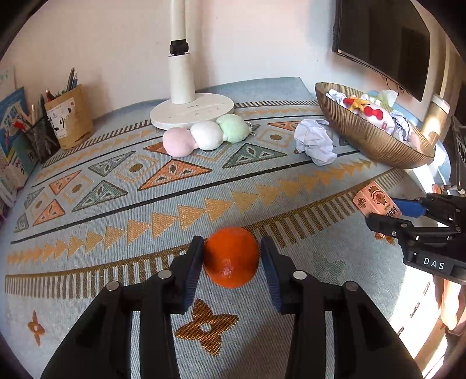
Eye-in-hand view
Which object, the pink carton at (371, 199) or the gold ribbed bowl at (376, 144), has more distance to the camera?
the gold ribbed bowl

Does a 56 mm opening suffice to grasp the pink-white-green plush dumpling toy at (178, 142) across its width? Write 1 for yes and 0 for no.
1

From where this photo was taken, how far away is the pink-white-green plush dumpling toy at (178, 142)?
20.1 cm

